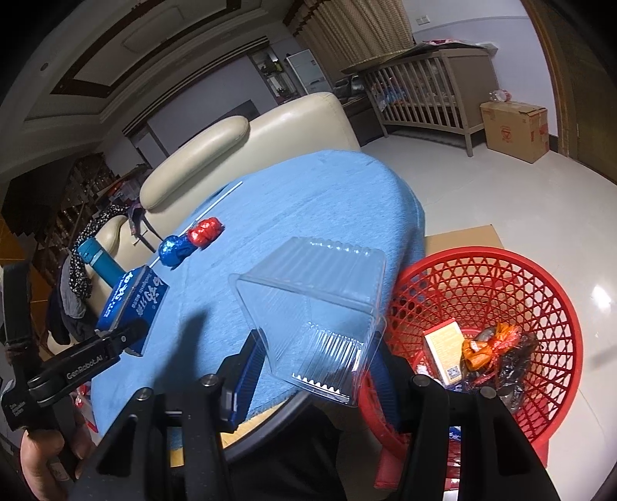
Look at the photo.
> Is the spot at pixel (115, 318) nearer to the camera than the small carton at (445, 347), or the other way round?
spot at pixel (115, 318)
> How far does the camera sit from the spot at pixel (455, 281) (meters)? Leave out the unit.
0.262
> Need depth of the spot at pixel (324, 73) from the camera. Give it in meters. Leave out the unit.
3.298
> How much distance separates the camera from the spot at pixel (376, 118) (meters)? Leave out the unit.
2.228
> I'd like the distance from the camera to the spot at pixel (280, 419). Give it in meters. Leave out the unit.
0.159
> which one closer to camera, the spot at pixel (332, 325) or the spot at pixel (464, 274)?
spot at pixel (332, 325)
